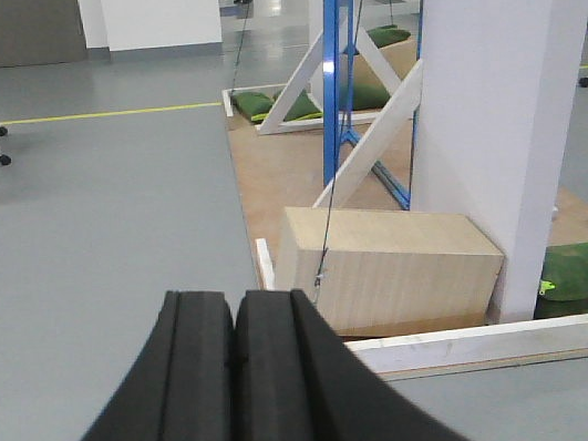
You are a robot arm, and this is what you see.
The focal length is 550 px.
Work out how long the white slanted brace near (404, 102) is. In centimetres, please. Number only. 46.8
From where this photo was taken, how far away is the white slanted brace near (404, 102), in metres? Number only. 1.720
